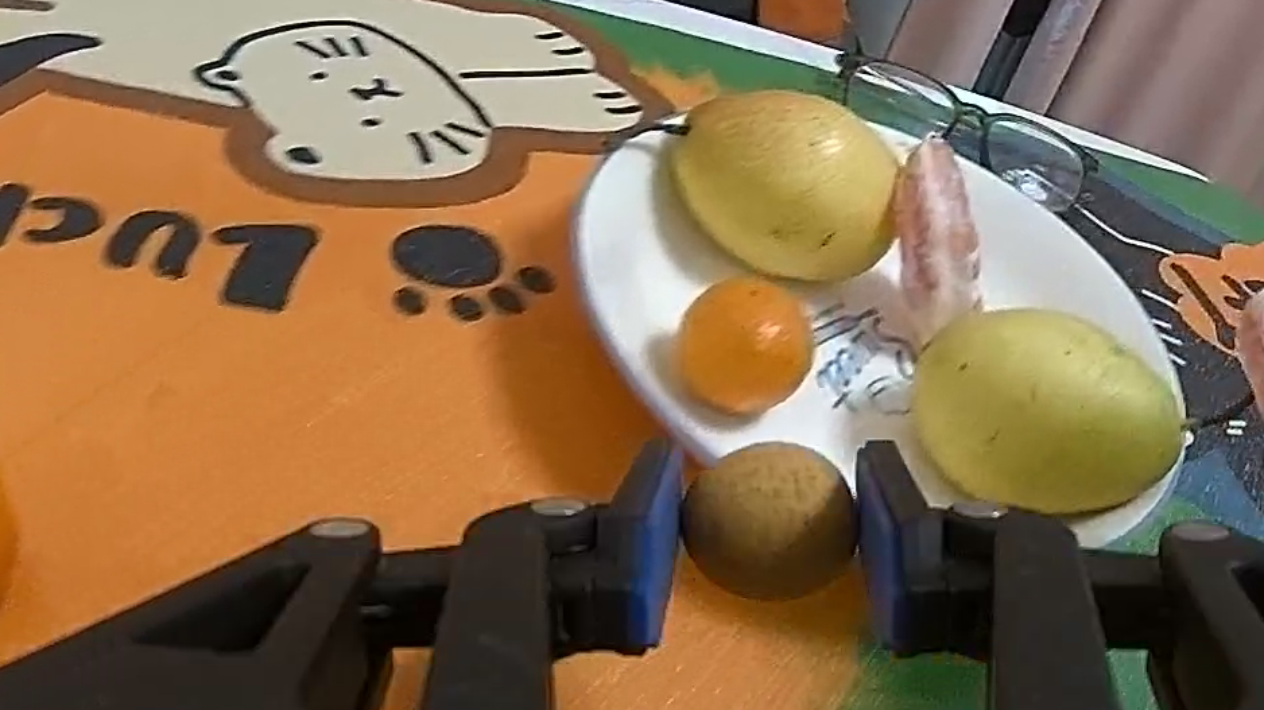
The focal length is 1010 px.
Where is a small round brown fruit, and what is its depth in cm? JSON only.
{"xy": [767, 519], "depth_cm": 13.3}
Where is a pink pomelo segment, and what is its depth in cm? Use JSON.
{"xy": [938, 231], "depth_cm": 31.9}
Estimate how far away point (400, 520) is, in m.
0.233
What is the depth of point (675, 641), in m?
0.232
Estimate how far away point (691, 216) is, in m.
0.336
